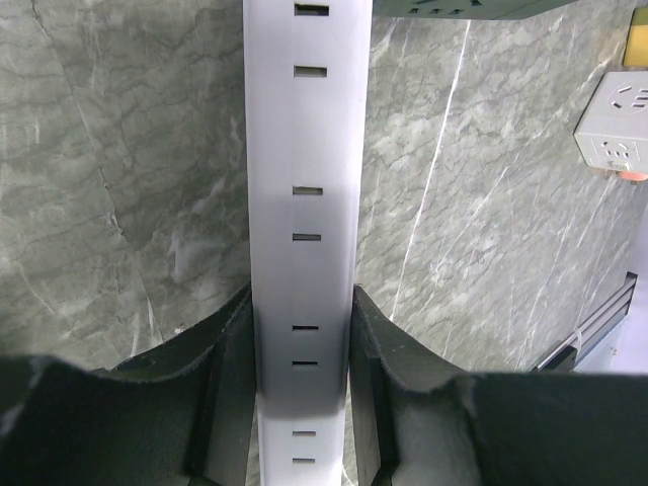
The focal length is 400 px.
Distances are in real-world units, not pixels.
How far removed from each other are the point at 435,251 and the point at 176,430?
0.233 m

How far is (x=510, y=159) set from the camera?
0.943 ft

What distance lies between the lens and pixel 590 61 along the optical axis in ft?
1.022

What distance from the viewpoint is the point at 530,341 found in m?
0.425

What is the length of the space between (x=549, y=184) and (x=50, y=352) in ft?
1.187

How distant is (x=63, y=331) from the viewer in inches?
5.74

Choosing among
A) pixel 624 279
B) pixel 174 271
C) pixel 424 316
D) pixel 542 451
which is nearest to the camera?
pixel 542 451

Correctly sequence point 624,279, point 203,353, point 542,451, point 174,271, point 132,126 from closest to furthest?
point 542,451
point 203,353
point 132,126
point 174,271
point 624,279

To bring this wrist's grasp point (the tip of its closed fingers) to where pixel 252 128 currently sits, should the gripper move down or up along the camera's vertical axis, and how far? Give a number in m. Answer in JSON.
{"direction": "up", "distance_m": 0.048}

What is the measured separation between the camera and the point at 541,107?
0.290m

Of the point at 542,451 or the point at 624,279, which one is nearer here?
the point at 542,451

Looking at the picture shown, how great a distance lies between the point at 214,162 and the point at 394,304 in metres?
0.153

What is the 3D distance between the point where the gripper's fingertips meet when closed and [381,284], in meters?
0.105

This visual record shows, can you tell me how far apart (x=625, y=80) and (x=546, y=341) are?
28.2 centimetres

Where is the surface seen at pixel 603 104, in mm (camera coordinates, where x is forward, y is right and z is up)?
(321, 230, 115)

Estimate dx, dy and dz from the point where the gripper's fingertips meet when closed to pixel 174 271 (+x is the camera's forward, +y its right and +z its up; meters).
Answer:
(0.015, -0.055, 0.007)

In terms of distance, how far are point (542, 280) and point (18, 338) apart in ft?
1.354

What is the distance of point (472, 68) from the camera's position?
232mm

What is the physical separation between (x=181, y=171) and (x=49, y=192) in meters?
0.044

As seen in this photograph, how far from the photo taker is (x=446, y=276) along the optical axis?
28.6cm

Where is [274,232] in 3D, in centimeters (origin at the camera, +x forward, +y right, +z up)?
(10.9, -1.3, 0.4)

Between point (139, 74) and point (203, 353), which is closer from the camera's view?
point (203, 353)

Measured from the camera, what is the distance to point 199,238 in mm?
166

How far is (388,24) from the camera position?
188 millimetres

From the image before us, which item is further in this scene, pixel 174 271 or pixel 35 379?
pixel 174 271

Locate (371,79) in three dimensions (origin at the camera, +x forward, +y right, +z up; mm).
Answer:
(192, 24, 81)

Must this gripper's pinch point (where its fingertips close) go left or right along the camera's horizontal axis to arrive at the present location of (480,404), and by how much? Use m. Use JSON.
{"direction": "right", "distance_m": 0.019}
